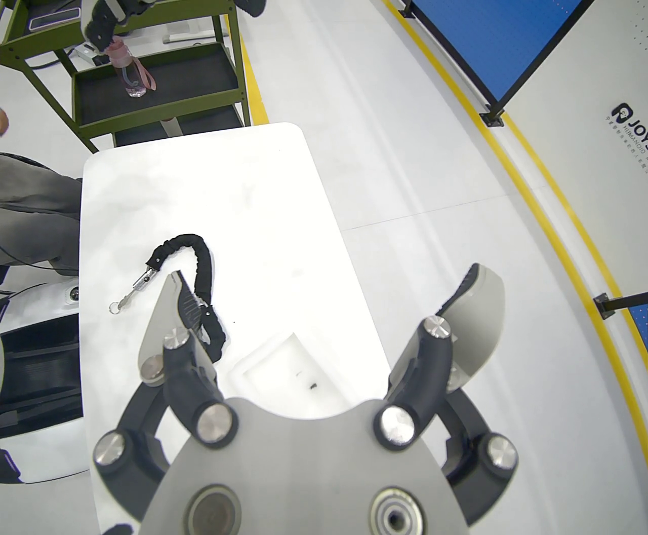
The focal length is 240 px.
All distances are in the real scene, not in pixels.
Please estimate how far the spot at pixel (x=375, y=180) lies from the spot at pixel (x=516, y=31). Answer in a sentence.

The distance is about 4.7 ft.

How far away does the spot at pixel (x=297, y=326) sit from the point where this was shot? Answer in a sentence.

The depth is 1.7 ft.

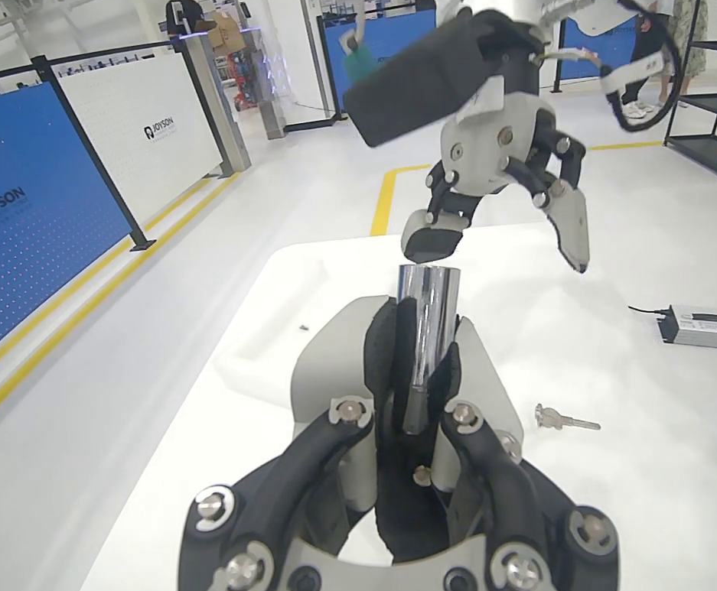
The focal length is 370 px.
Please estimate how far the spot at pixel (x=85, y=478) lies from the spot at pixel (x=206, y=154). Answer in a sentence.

The distance is about 10.4 ft.

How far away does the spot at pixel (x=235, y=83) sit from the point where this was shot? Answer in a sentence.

The depth is 15.5 ft.

